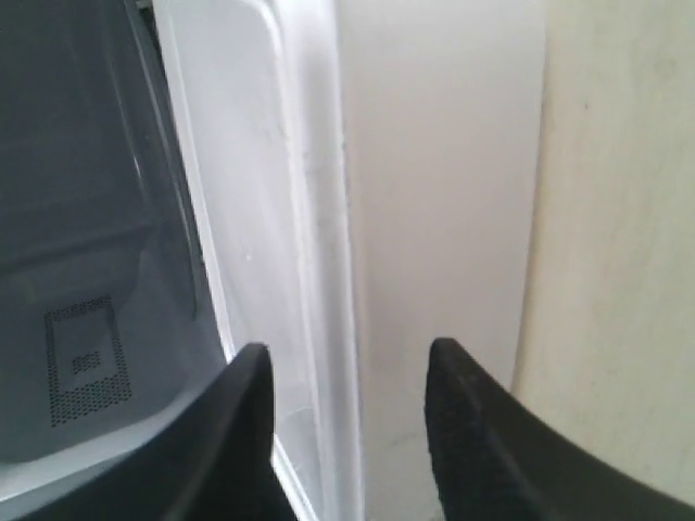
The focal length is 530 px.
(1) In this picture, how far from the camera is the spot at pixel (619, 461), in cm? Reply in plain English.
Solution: Seen from the camera, the spot at pixel (619, 461) lies at a depth of 13.5 cm.
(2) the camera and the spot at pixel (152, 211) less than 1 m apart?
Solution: Yes.
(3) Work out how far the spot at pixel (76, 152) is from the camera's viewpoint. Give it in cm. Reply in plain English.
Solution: From the lens, the spot at pixel (76, 152) is about 48.0 cm away.
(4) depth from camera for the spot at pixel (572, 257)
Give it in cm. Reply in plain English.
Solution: In this image, the depth of the spot at pixel (572, 257) is roughly 13.0 cm.
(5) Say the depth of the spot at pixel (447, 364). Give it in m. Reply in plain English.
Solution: Seen from the camera, the spot at pixel (447, 364) lies at a depth of 0.103 m.
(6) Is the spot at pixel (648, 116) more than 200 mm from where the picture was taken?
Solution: No.
